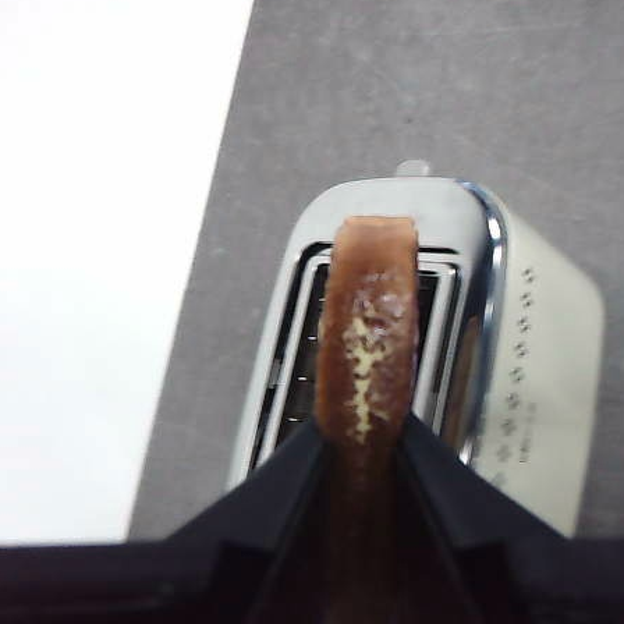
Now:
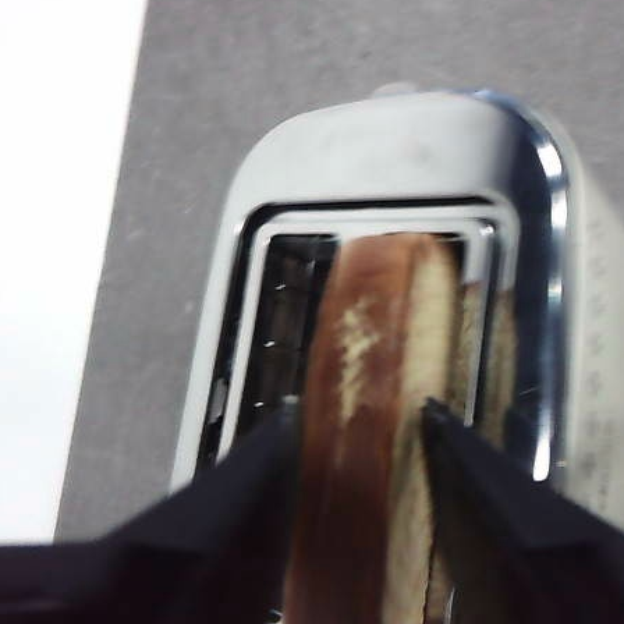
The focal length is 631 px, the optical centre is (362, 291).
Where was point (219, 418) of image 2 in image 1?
[274, 385]
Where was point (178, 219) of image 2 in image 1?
[253, 240]
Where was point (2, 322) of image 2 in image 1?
[112, 313]
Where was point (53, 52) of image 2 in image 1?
[166, 103]
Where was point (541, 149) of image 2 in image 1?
[490, 221]
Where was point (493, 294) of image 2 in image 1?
[452, 313]
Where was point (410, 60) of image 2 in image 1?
[442, 127]
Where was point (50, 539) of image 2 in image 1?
[133, 491]
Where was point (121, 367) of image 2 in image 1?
[199, 356]
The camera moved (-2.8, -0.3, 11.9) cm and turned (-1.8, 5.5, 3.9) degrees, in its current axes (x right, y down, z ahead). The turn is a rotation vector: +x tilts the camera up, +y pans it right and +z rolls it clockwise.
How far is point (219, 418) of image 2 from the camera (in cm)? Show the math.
Match in image 1: (274, 385)
Lens distortion: small
With the camera's turn undone = (274, 385) rotated by (1.8, -5.5, -3.9) degrees = (218, 374)
Parallax in y = 374 - 418 = -44 px
Pixels from centre = 374 - 291 = 83 px
Depth = (focal length * move down - pixels from centre * move ahead) / parallax = (631 * (-0.3) - 83 * 11.9) / (-44) = (-189.3 - 987.7) / (-44) = -1177 / (-44) = 26.8 cm
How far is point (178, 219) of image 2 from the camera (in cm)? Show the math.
Match in image 1: (253, 240)
Lens distortion: small
With the camera's turn undone = (253, 240) rotated by (1.8, -5.5, -3.9) degrees = (185, 228)
Parallax in y = 228 - 219 = 9 px, too small to triangulate
Depth: about 57.2 cm
